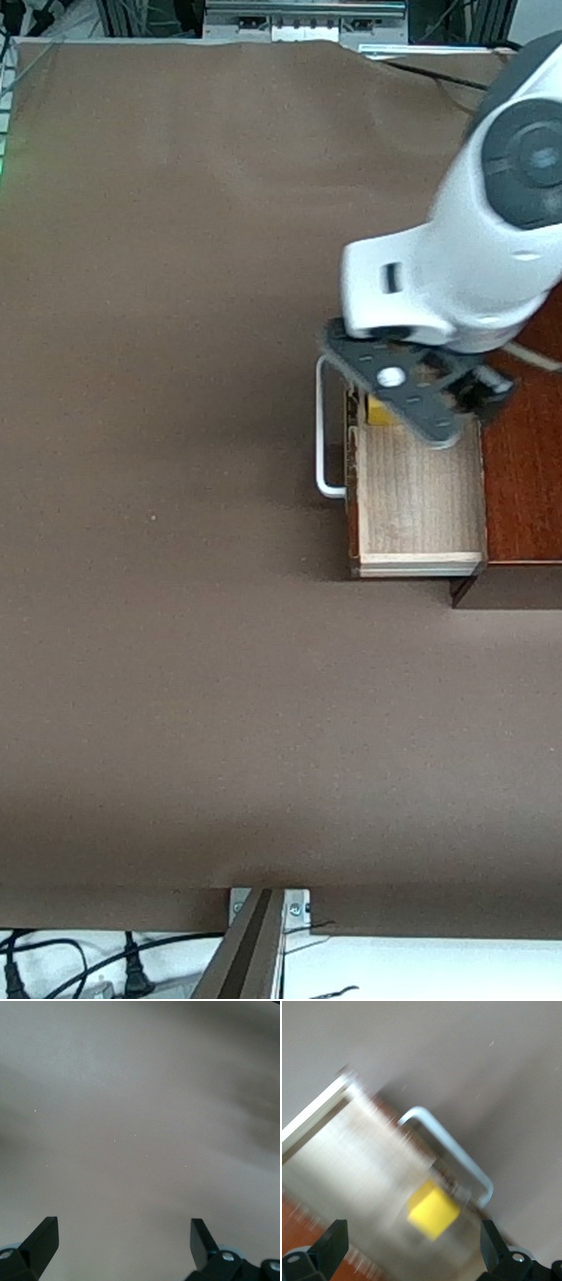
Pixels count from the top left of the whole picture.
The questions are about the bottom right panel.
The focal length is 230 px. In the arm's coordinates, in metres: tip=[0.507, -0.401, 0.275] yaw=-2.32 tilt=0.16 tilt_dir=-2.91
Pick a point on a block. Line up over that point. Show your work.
Block: pixel (432, 1210)
Spot straight below the gripper: (406, 1168)
Gap right in the picture ≈ 0.031 m
Gap up in the picture ≈ -0.045 m
Picture right, in the arm's axes = (cos(yaw), sin(yaw)) = (cos(-2.32), sin(-2.32)) = (-0.681, -0.732)
Picture up, in the arm's axes = (-sin(yaw), cos(yaw)) = (0.732, -0.681)
Move = gap right × picture right + gap up × picture up = 0.031 × (-0.681, -0.732) + (-0.045) × (0.732, -0.681) = (-0.054, 0.008) m
Goal = tip + move = (0.507, -0.401) + (-0.054, 0.008) = (0.453, -0.393) m
Length of the move = √((-0.054)² + 0.008²) = 0.055 m
Lined up to begin with (within 0.02 m)? 0.055 ≥ 0.02, so no
